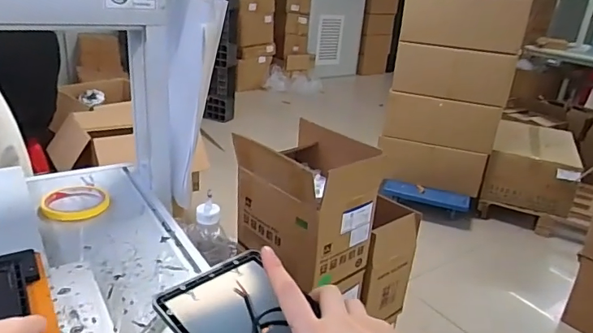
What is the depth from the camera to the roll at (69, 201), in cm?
67.3
